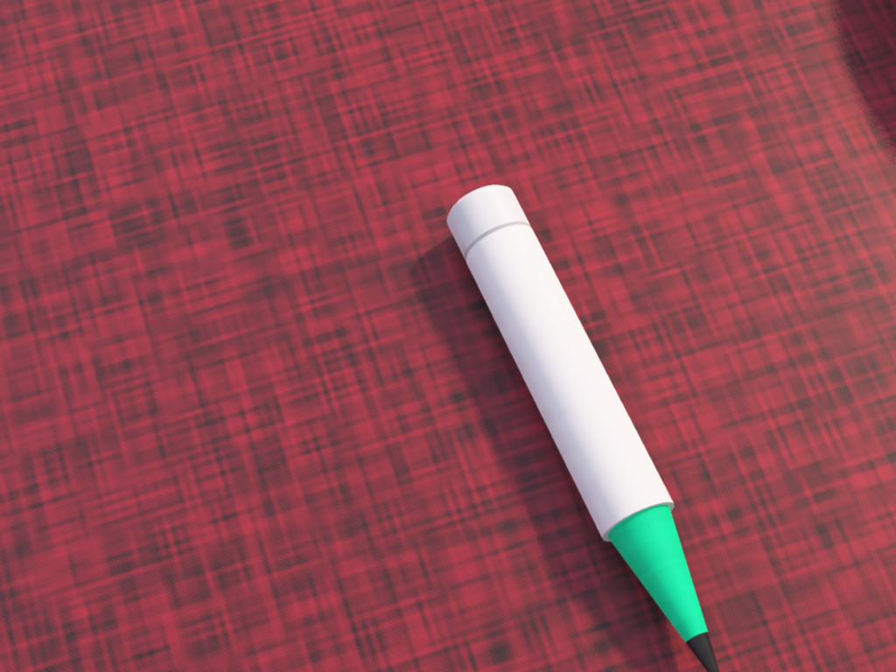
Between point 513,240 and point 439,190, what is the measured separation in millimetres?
32

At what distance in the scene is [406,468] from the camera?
1.225 feet

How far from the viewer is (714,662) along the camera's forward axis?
345 mm

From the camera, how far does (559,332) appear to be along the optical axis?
0.369 meters

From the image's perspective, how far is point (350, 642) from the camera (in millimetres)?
357

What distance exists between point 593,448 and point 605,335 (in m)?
0.037

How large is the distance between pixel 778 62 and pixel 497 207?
0.284 feet

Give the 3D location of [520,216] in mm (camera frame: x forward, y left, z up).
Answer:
(384, -16, 27)

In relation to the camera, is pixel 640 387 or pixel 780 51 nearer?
pixel 640 387

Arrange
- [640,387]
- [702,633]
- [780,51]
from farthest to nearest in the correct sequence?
1. [780,51]
2. [640,387]
3. [702,633]

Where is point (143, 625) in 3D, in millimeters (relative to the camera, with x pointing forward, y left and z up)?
(359, 63, -60)

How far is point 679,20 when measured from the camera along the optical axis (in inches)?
16.65

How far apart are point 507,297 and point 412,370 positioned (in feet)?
0.091

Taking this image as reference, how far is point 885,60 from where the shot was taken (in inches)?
16.45

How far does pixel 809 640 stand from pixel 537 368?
0.262 feet

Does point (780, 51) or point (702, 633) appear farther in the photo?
point (780, 51)

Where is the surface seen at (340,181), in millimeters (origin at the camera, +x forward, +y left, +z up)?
(404, 25, 36)

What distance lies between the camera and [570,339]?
0.369 m

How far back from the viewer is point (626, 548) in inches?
13.93

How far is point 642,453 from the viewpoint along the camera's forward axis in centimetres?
36.0

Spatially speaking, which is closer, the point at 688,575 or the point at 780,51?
the point at 688,575

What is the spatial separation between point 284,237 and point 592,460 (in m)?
0.092

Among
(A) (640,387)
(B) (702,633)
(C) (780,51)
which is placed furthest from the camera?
(C) (780,51)
